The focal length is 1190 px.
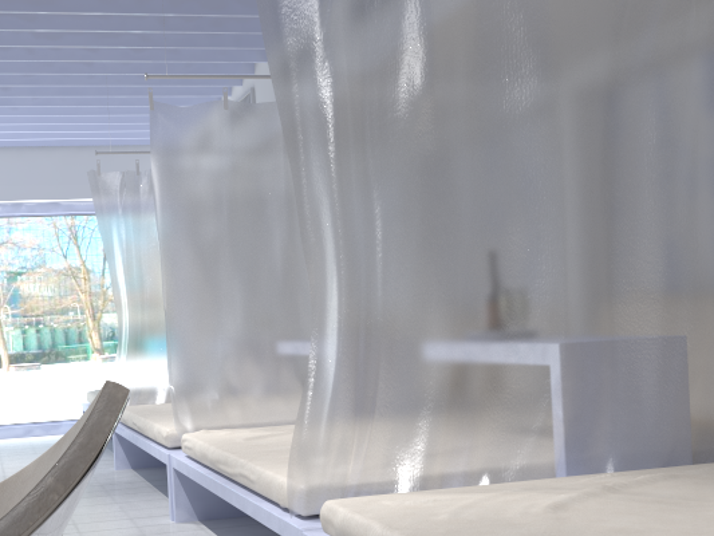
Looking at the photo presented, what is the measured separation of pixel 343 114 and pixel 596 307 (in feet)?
3.05

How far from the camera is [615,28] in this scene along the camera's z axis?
3.50 meters

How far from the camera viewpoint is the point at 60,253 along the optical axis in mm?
11712

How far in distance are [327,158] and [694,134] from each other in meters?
1.11

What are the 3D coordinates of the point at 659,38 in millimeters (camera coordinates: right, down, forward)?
(866, -656, 3508)

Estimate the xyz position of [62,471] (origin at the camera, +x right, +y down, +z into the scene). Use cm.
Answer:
(-49, 34, 195)

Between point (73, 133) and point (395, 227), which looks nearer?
point (395, 227)

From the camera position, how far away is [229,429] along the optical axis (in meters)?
5.04

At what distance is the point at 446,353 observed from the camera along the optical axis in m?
3.22

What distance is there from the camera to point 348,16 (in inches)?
127

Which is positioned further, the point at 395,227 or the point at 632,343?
the point at 632,343

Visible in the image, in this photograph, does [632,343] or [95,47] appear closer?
[632,343]

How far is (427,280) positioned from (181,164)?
230 centimetres

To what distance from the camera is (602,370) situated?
135 inches

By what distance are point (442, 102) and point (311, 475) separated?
1.06 m

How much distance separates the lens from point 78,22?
20.7 ft

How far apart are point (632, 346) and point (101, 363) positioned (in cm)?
898

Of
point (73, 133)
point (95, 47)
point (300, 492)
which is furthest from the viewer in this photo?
point (73, 133)

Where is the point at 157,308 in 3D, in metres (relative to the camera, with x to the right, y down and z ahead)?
(-1.26, 0.26, 7.42)

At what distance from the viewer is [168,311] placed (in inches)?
206

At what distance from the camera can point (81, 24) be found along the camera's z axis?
20.7 ft

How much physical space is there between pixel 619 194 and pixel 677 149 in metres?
0.21

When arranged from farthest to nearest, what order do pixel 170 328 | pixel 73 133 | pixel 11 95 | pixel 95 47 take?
pixel 73 133
pixel 11 95
pixel 95 47
pixel 170 328
